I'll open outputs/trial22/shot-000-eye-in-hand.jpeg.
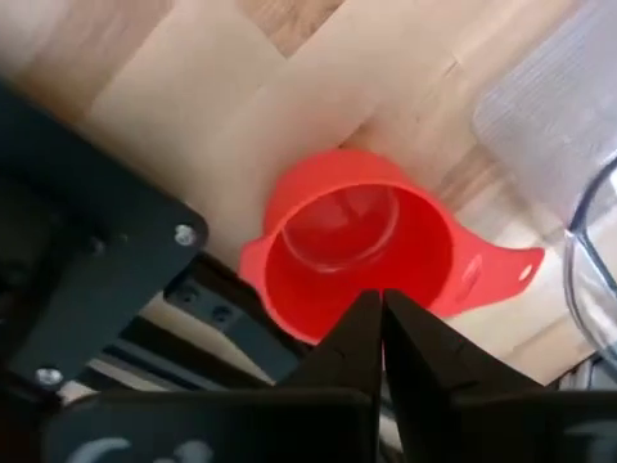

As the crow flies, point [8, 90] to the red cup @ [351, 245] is 16 cm.
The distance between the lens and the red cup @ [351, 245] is 22 cm.
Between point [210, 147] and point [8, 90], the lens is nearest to point [8, 90].
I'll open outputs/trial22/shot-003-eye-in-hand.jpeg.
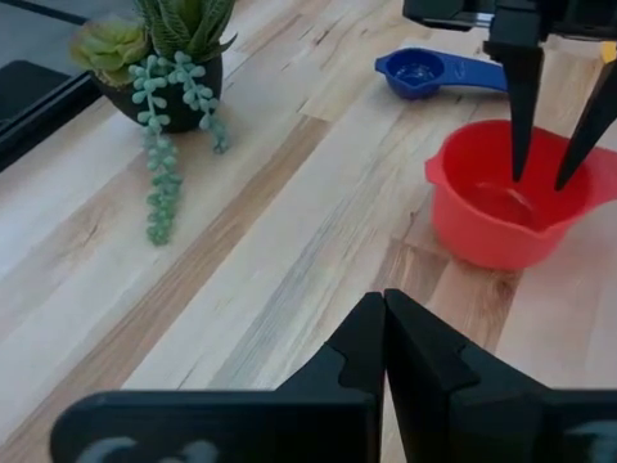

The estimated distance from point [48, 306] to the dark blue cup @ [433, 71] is 34 cm.
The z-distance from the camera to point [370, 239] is 28 cm.
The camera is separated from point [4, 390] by 25 cm.
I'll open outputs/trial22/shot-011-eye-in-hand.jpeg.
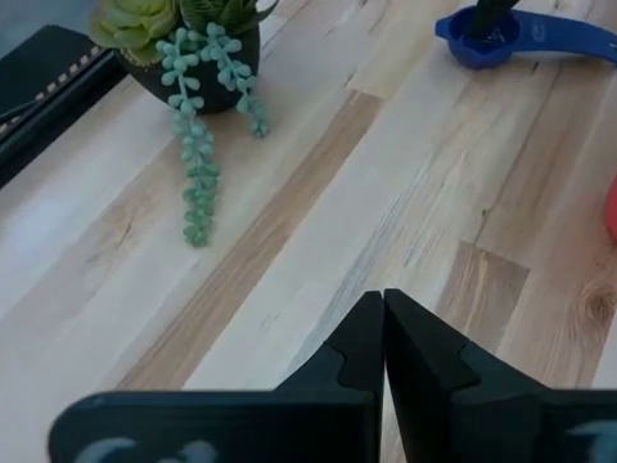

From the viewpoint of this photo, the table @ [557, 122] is 26 cm away.
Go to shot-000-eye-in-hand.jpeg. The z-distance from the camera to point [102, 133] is 18 cm.
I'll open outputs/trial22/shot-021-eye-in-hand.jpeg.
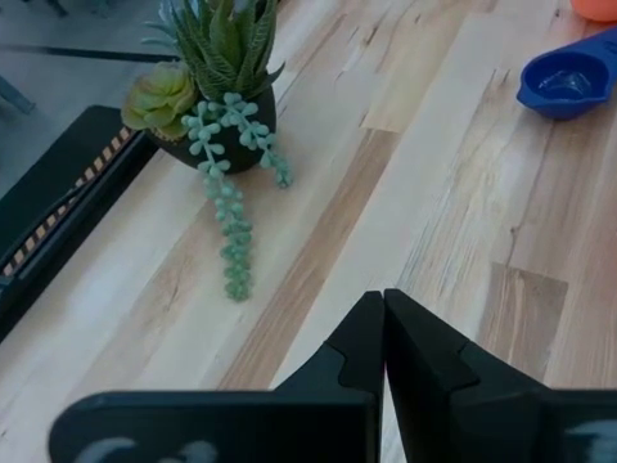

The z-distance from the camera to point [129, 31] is 286 cm.
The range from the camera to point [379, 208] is 28 cm.
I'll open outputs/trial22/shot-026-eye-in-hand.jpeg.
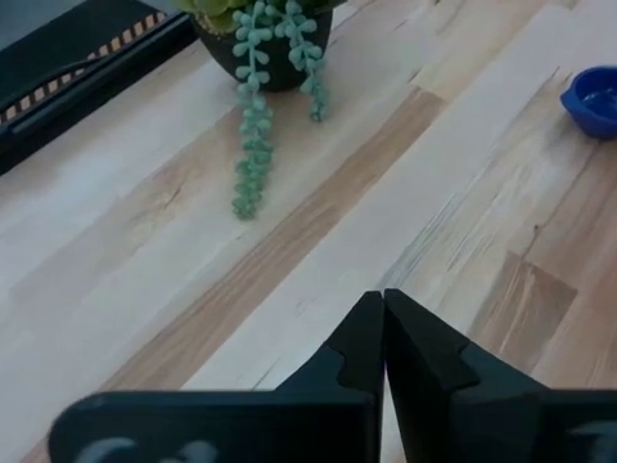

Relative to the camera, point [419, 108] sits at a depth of 30 cm.
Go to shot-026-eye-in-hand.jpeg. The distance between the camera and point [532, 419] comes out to 4 cm.
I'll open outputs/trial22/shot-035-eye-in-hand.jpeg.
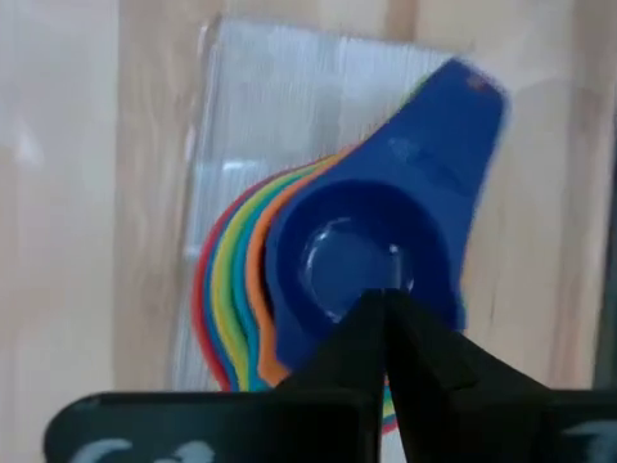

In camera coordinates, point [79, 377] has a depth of 20 cm.
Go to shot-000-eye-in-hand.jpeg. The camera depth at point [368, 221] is 22 cm.
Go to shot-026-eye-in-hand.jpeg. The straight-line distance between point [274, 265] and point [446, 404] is 19 cm.
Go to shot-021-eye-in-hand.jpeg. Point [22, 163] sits 235 cm from the camera.
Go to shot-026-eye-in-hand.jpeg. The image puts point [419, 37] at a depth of 34 cm.
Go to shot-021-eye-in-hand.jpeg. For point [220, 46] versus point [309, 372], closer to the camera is point [309, 372].
